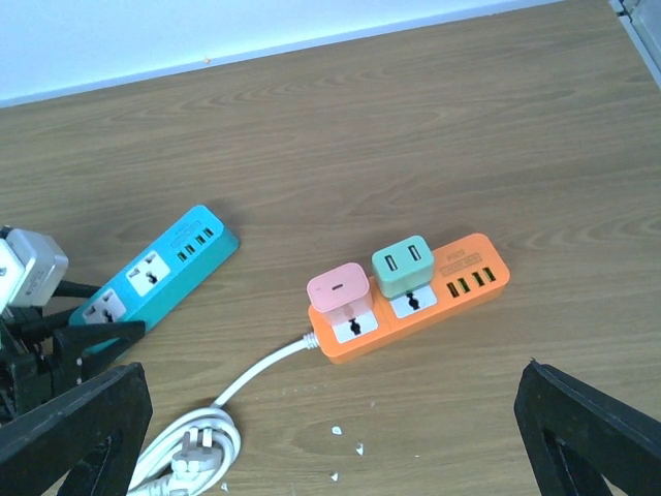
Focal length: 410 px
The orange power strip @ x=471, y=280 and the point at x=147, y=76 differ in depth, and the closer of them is the orange power strip @ x=471, y=280.
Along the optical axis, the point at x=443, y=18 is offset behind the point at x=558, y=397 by 41.1cm.
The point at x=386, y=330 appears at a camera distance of 30.9cm.
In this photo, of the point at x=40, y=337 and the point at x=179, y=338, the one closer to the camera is the point at x=40, y=337.
